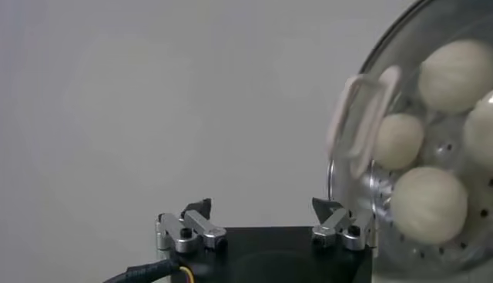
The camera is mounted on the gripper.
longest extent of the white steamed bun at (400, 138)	76 millimeters
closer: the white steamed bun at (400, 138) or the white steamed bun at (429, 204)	the white steamed bun at (429, 204)
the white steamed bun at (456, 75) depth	246 millimeters
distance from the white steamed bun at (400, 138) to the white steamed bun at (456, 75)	96 millimeters
